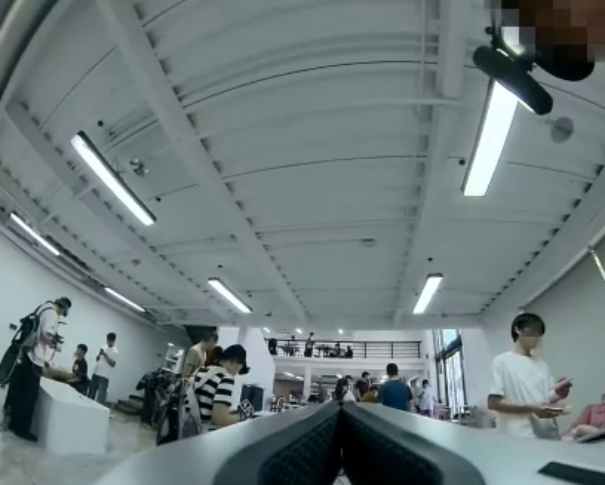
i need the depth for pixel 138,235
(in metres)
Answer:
3.07m
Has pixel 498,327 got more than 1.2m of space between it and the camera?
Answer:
yes
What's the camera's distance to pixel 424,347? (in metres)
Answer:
3.88m
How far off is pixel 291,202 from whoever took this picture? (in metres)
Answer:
2.32m
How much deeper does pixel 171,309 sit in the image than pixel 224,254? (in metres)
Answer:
1.58m
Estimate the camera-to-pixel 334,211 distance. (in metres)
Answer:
2.32m
